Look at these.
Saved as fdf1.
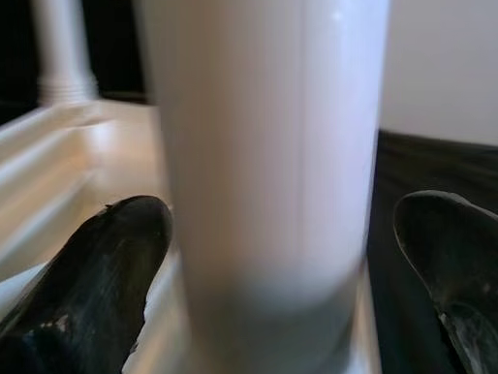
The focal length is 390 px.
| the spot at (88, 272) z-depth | 2.6 inches |
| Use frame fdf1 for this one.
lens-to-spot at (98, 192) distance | 13.9 inches |
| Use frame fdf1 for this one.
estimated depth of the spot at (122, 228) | 2.8 inches |
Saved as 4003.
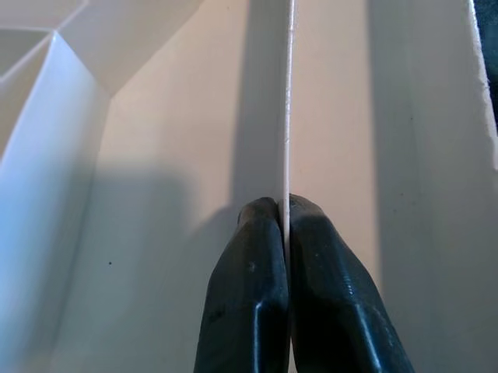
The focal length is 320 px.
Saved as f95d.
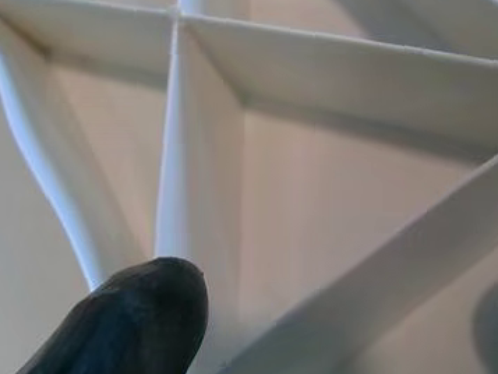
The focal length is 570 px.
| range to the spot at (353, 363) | 4.3 inches |
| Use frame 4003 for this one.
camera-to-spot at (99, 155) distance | 5.3 inches |
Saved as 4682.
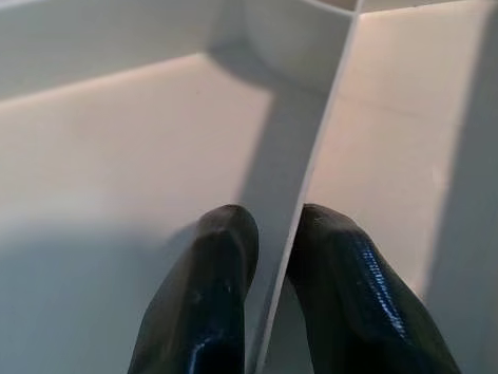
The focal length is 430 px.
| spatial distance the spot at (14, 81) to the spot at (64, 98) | 0.6 inches |
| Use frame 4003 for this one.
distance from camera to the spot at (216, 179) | 4.9 inches |
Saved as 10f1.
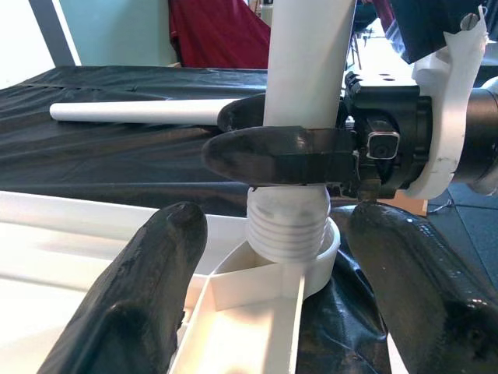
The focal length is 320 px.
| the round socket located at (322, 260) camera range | 7.6 inches |
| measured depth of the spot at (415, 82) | 5.4 inches |
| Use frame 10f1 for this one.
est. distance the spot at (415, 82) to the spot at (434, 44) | 0.9 inches |
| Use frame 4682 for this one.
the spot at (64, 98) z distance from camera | 5.3 inches |
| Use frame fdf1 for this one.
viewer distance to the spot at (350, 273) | 2.8 inches |
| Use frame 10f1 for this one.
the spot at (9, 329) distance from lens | 7.0 inches |
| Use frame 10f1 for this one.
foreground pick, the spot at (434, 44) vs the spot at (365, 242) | the spot at (365, 242) |
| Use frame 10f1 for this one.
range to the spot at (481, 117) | 5.3 inches |
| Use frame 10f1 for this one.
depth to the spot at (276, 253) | 7.3 inches |
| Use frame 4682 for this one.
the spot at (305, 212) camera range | 3.5 inches |
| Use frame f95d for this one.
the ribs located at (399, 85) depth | 4.5 inches |
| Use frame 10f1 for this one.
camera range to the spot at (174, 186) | 12.3 inches |
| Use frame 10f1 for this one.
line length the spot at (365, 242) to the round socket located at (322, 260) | 4.3 inches |
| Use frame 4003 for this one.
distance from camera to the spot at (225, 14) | 6.1 inches |
